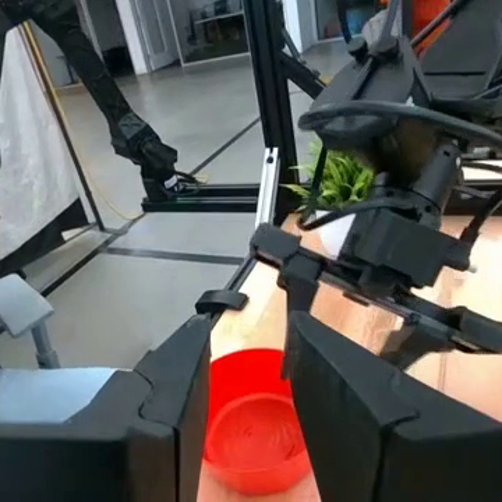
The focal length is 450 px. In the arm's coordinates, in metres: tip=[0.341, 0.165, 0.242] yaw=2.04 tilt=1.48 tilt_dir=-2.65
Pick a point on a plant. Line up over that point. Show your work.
Plant: at (346, 181)
Spot straight below the gripper: below the picture
Offset right in the picture ≈ 0.125 m
Offset up in the picture ≈ 0.387 m
Picture right, in the arm's axes = (cos(yaw), sin(yaw)) = (cos(2.04), sin(2.04)) = (-0.452, 0.892)
Picture up, in the arm's axes = (-sin(yaw), cos(yaw)) = (-0.892, -0.452)
Move = offset right × picture right + offset up × picture up = 0.125 × (-0.452, 0.892) + 0.387 × (-0.892, -0.452) = (-0.402, -0.063) m
Goal = tip + move = (0.341, 0.165) + (-0.402, -0.063) = (-0.061, 0.102) m
Length of the move = √((-0.402)² + (-0.063)²) = 0.407 m
Lined up to begin with (within 0.02 m)? 0.407 ≥ 0.02, so no
